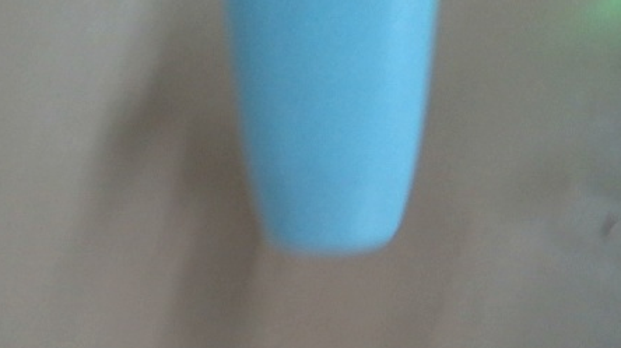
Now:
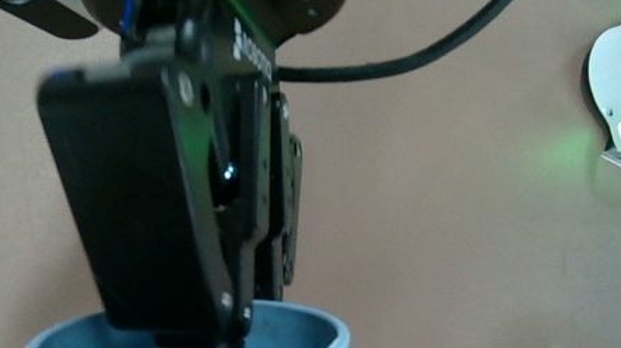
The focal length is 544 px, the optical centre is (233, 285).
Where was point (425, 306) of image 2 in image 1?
[458, 138]
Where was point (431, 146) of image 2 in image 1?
out of view
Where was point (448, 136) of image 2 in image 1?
out of view
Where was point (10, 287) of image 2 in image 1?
[105, 100]
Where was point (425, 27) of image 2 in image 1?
out of view
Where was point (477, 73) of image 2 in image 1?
out of view
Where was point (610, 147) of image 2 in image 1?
out of view
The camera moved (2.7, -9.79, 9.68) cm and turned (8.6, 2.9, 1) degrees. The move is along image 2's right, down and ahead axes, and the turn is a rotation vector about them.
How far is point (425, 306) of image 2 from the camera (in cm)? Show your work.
Same point in image 1: (458, 138)
Lens distortion: small
Corrected for the turn = (458, 138) rotated by (-8.6, -2.9, -1) degrees = (419, 221)
Shift in y = 221 − 306 = -85 px
Pixels from centre = 221 − 285 = -64 px
Depth = (focal length × move down − pixels from centre × move ahead) / shift = (544 × (-9.79) − (-64) × 9.68) / (-85) = (-5325.76 − (-619.52)) / (-85) = -4706.24 / (-85) = 55.4 cm
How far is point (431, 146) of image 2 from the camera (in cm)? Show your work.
Same point in image 1: out of view, so can't triangulate
Estimated depth ≈ 56.8 cm
